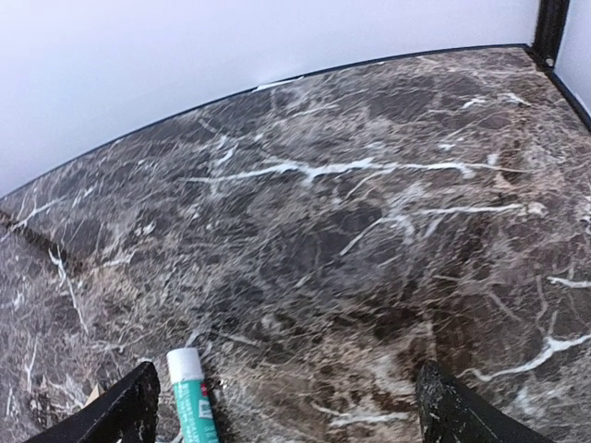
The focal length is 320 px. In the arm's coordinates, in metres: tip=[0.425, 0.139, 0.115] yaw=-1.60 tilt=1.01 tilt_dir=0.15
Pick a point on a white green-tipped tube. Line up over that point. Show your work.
White green-tipped tube: pixel (194, 408)
Going straight down, the gripper lands at: (335, 387)
Error right in the picture ~ -0.093 m
Error up in the picture ~ -0.017 m
Picture right, in the arm's axes = (cos(yaw), sin(yaw)) = (cos(-1.60), sin(-1.60)) = (-0.029, -1.000)
Picture up, in the arm's axes = (-sin(yaw), cos(yaw)) = (1.000, -0.029)
Move = error right * picture right + error up * picture up = -0.093 * (-0.029, -1.000) + (-0.017) * (1.000, -0.029) = (-0.014, 0.093) m
Goal = tip + move = (0.425, 0.139) + (-0.014, 0.093) = (0.411, 0.232) m
Length of the move = sqrt((-0.014)**2 + 0.093**2) = 0.094 m
Lined up before the move (within 0.02 m)? 0.094 >= 0.02, so no
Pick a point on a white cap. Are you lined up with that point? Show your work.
White cap: pixel (183, 360)
Going straight down, the gripper lands at: (335, 387)
Error right in the picture ~ -0.103 m
Error up in the picture ~ 0.017 m
Picture right, in the arm's axes = (cos(yaw), sin(yaw)) = (cos(-1.60), sin(-1.60)) = (-0.029, -1.000)
Picture up, in the arm's axes = (-sin(yaw), cos(yaw)) = (1.000, -0.029)
Move = error right * picture right + error up * picture up = -0.103 * (-0.029, -1.000) + 0.017 * (1.000, -0.029) = (0.020, 0.103) m
Goal = tip + move = (0.425, 0.139) + (0.020, 0.103) = (0.445, 0.242) m
Length of the move = sqrt(0.020**2 + 0.103**2) = 0.105 m
Lined up (within 0.02 m)? 0.105 >= 0.02, so no
